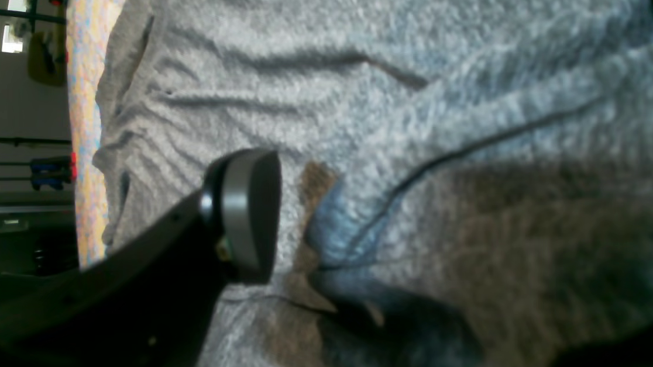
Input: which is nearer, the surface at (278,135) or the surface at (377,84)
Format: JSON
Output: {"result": "surface at (377,84)"}
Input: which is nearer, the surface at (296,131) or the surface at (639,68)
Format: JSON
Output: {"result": "surface at (639,68)"}
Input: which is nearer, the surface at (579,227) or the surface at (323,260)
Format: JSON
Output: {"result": "surface at (579,227)"}
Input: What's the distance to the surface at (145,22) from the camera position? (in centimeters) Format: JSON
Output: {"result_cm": 34.8}
